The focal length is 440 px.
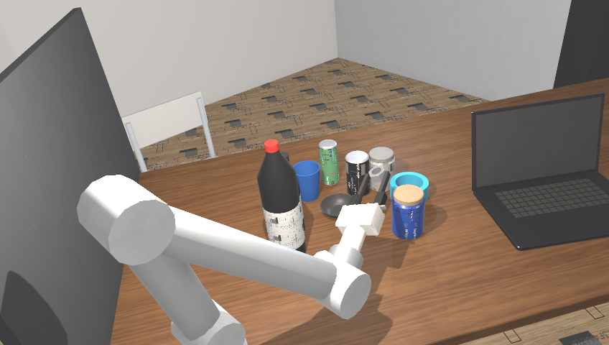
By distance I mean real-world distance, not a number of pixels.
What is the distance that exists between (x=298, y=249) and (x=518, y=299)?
1.591ft

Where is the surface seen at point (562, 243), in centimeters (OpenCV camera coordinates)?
(60.0, 16.4, 101.8)

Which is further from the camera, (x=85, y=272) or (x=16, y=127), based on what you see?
(x=85, y=272)

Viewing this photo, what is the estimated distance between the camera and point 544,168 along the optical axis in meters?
1.208

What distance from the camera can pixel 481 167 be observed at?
46.89 inches

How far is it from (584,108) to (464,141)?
14.62 inches

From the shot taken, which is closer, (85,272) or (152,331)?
(85,272)

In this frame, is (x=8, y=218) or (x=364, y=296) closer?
(x=8, y=218)

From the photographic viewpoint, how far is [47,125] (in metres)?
0.837

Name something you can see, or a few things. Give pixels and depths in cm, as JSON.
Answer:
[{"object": "laptop", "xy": [542, 170], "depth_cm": 121.0}, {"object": "nut", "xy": [377, 173], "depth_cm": 107.5}, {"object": "can", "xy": [329, 162], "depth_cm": 127.8}, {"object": "bottle", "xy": [281, 199], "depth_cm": 96.0}]

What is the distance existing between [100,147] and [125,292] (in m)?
0.378

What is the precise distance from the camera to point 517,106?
1147 mm

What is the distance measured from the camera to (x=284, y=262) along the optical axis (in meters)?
0.734

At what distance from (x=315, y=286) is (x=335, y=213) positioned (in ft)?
1.431

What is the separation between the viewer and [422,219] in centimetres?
106.7

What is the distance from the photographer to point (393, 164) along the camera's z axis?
4.026 feet

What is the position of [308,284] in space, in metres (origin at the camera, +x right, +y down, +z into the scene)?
(0.007, 0.197, 0.770)

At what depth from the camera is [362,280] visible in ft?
2.685
